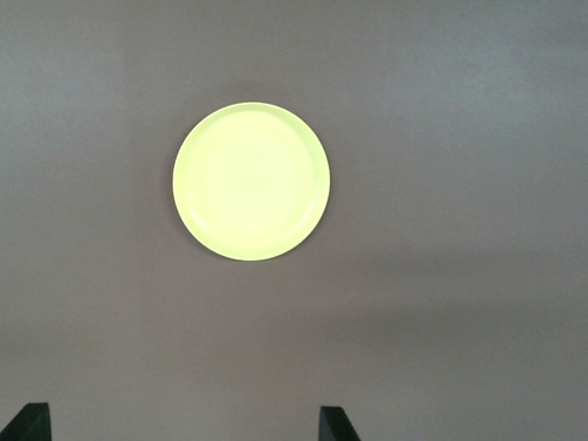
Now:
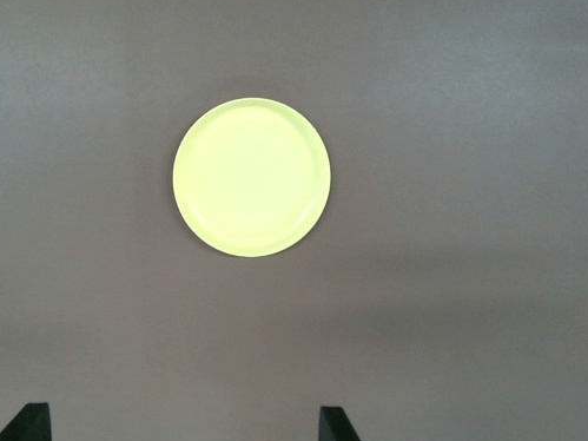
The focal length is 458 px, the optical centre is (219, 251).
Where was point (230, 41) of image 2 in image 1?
[230, 46]
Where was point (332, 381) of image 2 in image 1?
[332, 384]
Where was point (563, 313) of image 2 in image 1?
[562, 315]
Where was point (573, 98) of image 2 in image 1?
[571, 102]
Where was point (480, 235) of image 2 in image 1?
[479, 238]
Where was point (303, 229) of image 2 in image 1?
[303, 232]
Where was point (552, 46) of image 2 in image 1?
[549, 51]
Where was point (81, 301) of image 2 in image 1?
[82, 304]
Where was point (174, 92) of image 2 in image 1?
[175, 96]
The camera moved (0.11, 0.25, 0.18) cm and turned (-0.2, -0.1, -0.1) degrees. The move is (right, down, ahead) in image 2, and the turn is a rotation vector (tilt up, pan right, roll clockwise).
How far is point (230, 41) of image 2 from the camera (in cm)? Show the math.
In image 1: (230, 46)
Lens distortion: small
Corrected for the turn = (230, 46) rotated by (0.2, 0.1, 0.1) degrees = (231, 44)
Parallax in y = 44 − 41 = 3 px, too small to triangulate
Depth ≈ 51.7 cm
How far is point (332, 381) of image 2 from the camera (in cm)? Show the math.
In image 1: (332, 384)
Lens distortion: small
Corrected for the turn = (332, 384) rotated by (0.2, 0.1, 0.1) degrees = (333, 383)
Parallax in y = 383 − 381 = 2 px, too small to triangulate
Depth ≈ 60.2 cm
